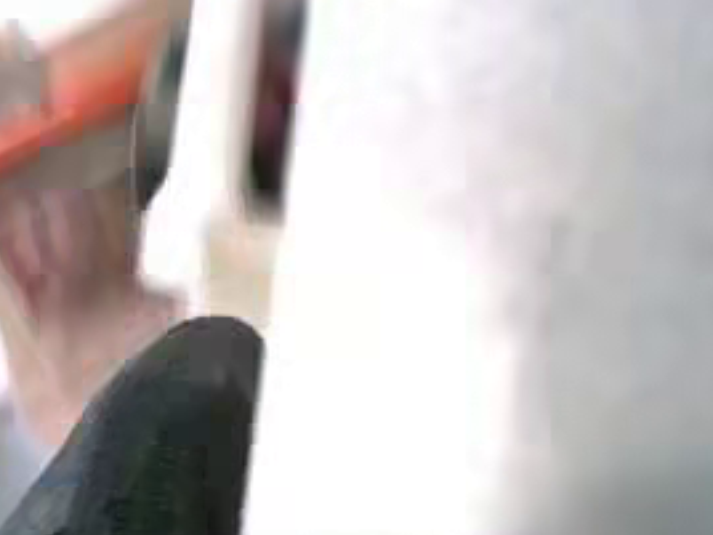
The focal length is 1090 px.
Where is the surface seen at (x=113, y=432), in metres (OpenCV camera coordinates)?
(-0.016, 0.011, 0.073)

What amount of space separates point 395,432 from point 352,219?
1.1 centimetres

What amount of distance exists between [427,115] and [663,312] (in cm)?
1.6

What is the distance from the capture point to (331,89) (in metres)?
0.061

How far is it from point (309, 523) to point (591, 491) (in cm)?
1.5

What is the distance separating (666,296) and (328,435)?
1.9 cm

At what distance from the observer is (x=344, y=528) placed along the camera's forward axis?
0.059 m

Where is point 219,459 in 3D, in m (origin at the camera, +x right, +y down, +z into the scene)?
(-0.009, 0.013, 0.074)

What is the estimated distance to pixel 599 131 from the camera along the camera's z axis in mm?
54

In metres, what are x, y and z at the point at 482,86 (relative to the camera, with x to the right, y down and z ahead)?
(0.006, -0.009, 0.055)

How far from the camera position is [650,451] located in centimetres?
5.5

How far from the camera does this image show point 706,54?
0.174ft

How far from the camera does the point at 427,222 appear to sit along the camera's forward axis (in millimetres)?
57

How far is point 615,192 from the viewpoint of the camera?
54 mm

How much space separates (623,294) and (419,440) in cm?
1.3

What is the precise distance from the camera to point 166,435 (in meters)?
0.072

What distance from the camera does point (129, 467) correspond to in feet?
0.229
